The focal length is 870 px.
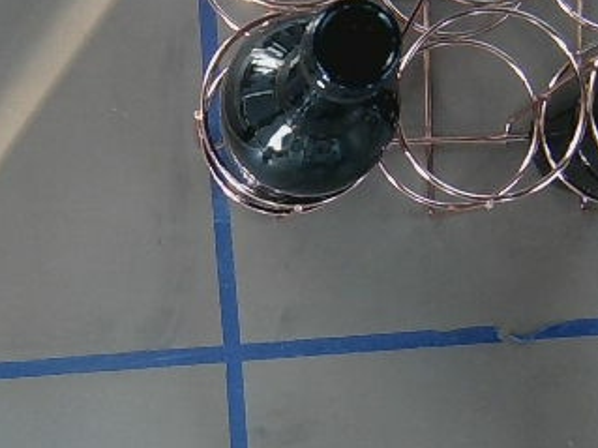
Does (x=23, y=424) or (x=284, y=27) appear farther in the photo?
(x=23, y=424)

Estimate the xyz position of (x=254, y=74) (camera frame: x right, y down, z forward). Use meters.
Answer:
(-0.018, -0.058, 0.340)

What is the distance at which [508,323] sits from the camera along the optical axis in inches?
20.11

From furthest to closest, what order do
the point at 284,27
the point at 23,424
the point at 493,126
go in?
the point at 493,126
the point at 23,424
the point at 284,27

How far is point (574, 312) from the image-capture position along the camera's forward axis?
1.689 feet

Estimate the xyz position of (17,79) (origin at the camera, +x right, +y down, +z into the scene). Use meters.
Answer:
(-0.161, -0.083, 0.492)

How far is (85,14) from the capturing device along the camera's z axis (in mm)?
497

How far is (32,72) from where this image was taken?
0.493 m

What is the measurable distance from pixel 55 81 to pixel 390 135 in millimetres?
232

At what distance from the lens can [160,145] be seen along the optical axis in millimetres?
498

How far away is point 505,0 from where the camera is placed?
45.7 cm

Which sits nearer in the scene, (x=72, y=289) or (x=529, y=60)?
(x=72, y=289)

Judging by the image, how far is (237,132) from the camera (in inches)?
13.71

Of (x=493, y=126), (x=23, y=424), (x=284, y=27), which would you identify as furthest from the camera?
(x=493, y=126)

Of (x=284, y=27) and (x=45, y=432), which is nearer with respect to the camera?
(x=284, y=27)

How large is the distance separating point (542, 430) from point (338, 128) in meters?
0.271

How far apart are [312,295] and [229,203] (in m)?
0.071

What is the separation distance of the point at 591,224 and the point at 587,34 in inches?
4.25

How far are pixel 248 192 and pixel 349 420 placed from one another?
175 mm

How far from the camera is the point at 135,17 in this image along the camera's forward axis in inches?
19.69

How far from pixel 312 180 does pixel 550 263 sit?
0.220 meters

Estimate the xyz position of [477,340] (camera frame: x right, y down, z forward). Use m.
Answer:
(0.102, 0.067, 0.509)

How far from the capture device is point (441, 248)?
1.672 ft
